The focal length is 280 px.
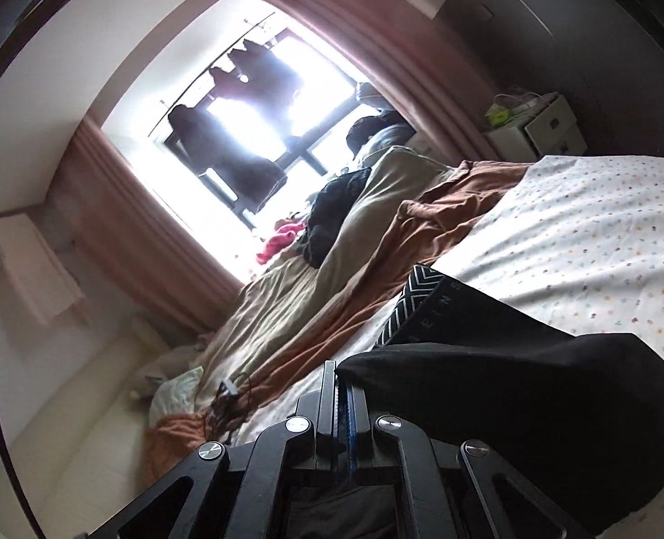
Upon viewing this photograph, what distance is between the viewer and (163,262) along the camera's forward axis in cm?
137.3

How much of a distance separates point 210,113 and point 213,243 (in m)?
0.999

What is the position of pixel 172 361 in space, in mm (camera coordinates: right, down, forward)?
(-816, 448, 1214)

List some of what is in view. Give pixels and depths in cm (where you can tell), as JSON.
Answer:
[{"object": "black cloth", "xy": [516, 393]}, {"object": "black-and-white chevron band", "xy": [414, 297]}, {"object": "white bedside cabinet", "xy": [539, 130], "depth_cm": 81.0}]

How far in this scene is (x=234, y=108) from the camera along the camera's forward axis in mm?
1805

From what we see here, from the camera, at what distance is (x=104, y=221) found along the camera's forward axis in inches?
50.14

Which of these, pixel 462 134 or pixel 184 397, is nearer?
pixel 184 397

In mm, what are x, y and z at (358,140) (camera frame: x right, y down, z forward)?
(153, -792, 1588)

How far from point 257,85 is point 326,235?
4.063 feet

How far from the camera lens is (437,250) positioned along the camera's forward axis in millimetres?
597

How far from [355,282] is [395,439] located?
663 mm

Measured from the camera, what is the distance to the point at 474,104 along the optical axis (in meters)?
1.060

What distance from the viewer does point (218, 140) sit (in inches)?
61.96

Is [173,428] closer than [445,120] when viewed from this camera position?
Yes

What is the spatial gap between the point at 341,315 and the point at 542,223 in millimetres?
508

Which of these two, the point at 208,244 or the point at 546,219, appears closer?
the point at 546,219

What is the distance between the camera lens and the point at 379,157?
4.130ft

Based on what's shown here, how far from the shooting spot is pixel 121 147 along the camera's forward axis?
51.47 inches
